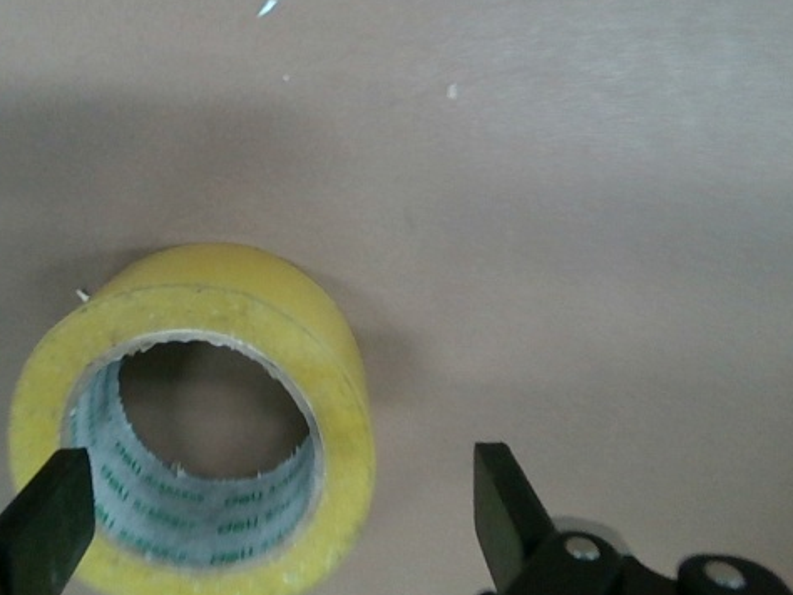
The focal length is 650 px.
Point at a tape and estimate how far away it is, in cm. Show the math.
Pixel: (283, 545)
Opposite edges: (101, 289), (310, 587)
Apparent size = √((310 - 101)² + (587 - 289)²) = 364 px
Physical size ≈ 10.4 cm
Depth = focal length × physical size / apparent size = 650 × 10.4 / 364 = 18.6 cm
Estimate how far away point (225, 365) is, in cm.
22.0
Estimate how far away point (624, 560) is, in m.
0.102
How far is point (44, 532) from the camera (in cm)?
12.3
